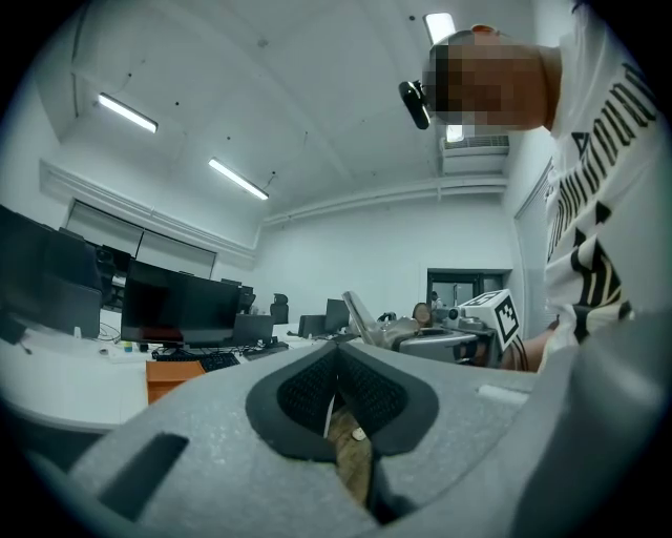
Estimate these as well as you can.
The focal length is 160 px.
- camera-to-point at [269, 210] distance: 4.2m.
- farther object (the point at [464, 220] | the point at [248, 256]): The point at [248, 256].
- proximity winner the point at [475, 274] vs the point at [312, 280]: The point at [475, 274].
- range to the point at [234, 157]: 2.4m.
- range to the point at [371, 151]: 2.2m.
